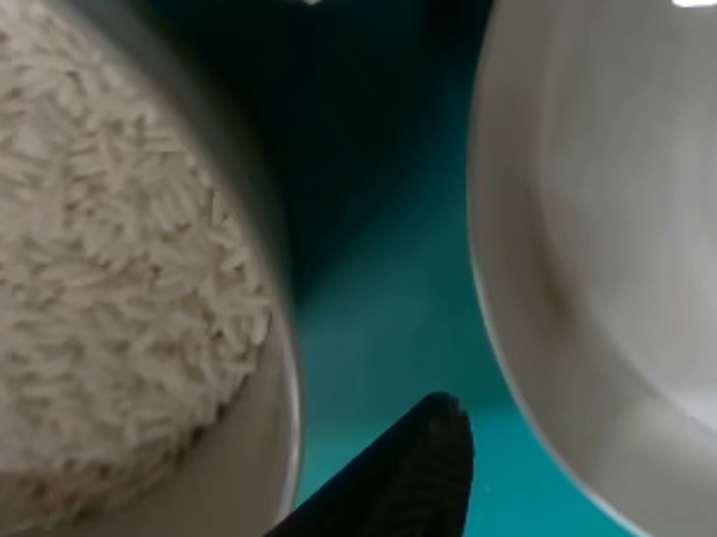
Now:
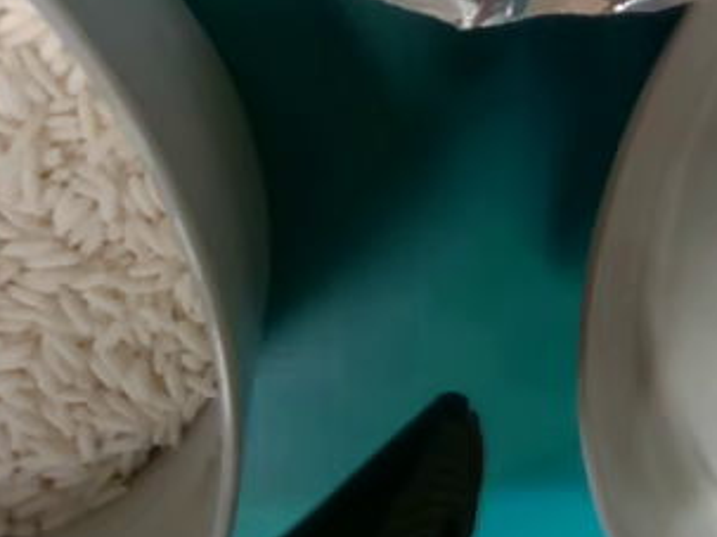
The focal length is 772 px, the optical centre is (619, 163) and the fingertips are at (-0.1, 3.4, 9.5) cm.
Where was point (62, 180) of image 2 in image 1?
[91, 209]
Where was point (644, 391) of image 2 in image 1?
[562, 319]
